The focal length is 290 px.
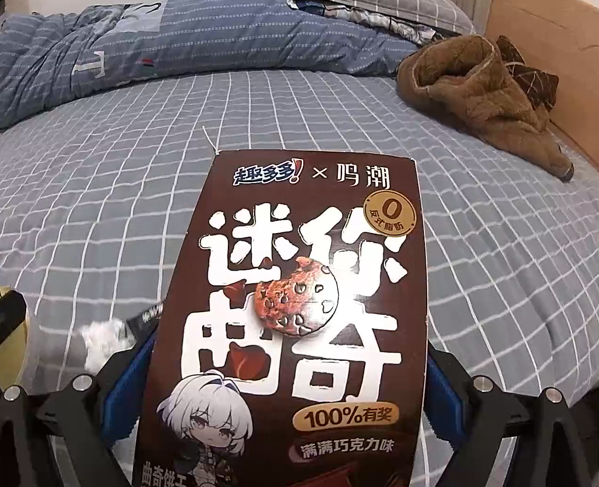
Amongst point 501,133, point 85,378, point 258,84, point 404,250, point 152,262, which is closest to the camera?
point 85,378

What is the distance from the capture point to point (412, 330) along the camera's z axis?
8.3cm

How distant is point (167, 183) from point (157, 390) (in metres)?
0.320

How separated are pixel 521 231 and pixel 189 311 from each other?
416mm

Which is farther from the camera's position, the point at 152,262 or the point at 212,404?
the point at 152,262

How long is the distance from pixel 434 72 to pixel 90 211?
0.714m

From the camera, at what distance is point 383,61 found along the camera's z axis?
0.729 m

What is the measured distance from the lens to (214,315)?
8.8 cm

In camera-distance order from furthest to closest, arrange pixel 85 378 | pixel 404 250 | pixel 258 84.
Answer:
pixel 258 84 → pixel 404 250 → pixel 85 378

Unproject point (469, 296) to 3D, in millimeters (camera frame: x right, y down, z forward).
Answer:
(175, 54, 255)

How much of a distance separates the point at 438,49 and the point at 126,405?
74.9cm

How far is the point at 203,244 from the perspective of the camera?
0.102 m

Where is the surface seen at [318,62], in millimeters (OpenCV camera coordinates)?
(62, -524, 719)

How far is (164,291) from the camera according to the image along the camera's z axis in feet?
0.782

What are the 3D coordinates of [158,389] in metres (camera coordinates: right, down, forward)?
(-0.044, 0.046, 0.075)

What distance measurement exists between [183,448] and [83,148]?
0.569 metres

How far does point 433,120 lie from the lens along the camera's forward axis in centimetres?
55.4

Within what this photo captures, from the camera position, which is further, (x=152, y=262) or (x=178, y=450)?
(x=152, y=262)

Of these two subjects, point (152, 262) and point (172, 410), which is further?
point (152, 262)

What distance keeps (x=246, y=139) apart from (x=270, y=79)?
1.184 feet

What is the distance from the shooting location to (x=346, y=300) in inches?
3.48

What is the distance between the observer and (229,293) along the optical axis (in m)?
0.092

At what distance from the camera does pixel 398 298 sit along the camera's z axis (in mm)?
88
